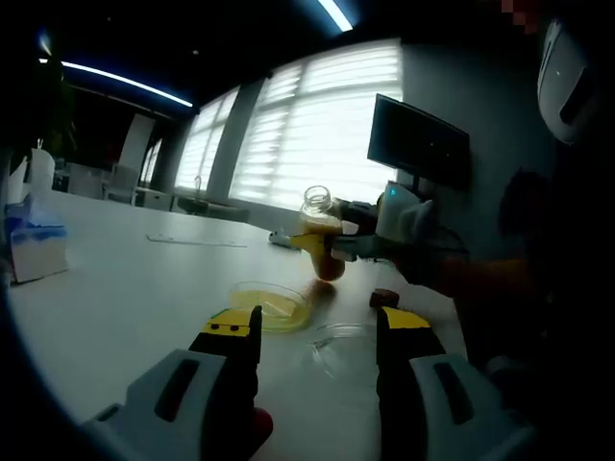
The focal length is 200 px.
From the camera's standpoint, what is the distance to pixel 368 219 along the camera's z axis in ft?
1.078

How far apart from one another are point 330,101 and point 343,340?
197.6cm

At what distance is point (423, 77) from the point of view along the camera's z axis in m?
1.133

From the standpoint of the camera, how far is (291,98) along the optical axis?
199.7 cm

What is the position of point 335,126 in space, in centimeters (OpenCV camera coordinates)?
(19.5, -85.7, 161.7)

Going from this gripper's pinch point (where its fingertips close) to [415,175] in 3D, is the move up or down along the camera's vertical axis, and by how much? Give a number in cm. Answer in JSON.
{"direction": "up", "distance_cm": 29.2}

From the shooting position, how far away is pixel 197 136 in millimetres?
3396

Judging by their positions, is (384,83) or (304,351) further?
(384,83)

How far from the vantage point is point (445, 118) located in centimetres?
103.1

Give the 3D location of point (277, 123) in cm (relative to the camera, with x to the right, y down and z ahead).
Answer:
(-40.7, -114.5, 207.2)

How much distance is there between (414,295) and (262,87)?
3058 mm

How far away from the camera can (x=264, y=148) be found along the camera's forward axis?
2.130 m

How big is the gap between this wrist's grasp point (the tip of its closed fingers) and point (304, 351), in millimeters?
88

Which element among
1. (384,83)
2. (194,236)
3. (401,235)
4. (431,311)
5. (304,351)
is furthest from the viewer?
(384,83)

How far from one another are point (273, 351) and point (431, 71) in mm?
1934

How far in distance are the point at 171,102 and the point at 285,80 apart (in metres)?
2.939

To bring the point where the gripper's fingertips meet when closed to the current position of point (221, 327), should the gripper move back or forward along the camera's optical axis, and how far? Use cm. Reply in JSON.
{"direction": "back", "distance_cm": 4.3}

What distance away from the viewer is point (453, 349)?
173mm

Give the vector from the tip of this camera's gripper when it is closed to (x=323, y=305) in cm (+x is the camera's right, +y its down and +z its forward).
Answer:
(1.8, 7.4, 17.2)

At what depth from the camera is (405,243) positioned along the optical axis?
0.237m

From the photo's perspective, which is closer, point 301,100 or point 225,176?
point 301,100

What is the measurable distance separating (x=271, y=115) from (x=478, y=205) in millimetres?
2263

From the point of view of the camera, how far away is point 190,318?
0.176 meters

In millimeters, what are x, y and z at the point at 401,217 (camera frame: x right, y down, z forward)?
(104, -9, 226)

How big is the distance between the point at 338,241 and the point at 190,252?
325mm

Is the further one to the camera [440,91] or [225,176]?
[225,176]

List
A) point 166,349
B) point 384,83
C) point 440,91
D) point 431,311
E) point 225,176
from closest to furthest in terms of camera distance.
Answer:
point 166,349
point 431,311
point 440,91
point 384,83
point 225,176
